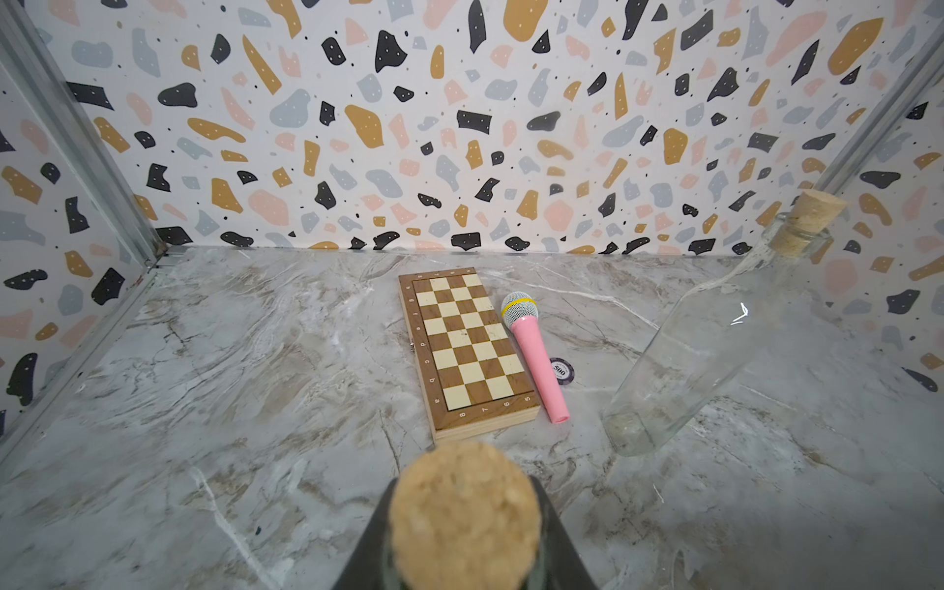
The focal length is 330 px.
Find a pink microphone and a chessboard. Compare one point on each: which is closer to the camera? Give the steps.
Pink microphone: pixel (519, 308), depth ≈ 44.4 cm
Chessboard: pixel (480, 394), depth ≈ 36.7 cm
Depths: 36.7 < 44.4
Closer to the camera: chessboard
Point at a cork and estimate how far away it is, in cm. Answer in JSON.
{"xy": [817, 207], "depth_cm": 19.4}
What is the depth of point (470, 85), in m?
0.462
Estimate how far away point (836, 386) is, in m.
0.471
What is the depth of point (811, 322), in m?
0.562
